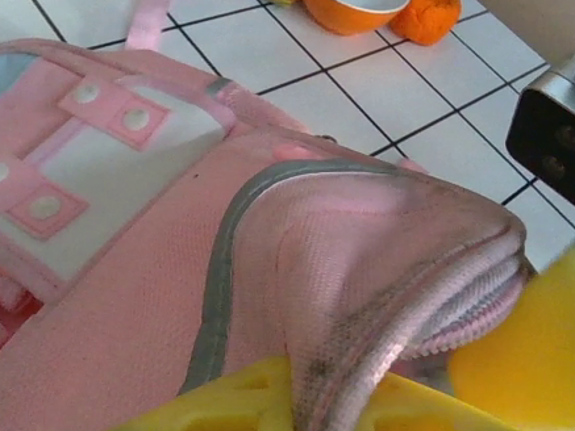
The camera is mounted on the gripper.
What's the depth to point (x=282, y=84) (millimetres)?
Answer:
467 mm
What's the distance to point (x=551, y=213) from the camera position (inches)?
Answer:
18.8 in
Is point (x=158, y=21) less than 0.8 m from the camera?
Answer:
Yep
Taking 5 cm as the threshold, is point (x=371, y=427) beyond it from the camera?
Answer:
Yep
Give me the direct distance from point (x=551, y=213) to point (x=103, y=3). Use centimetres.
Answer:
45.2 cm
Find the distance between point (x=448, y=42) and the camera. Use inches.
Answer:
22.8 in
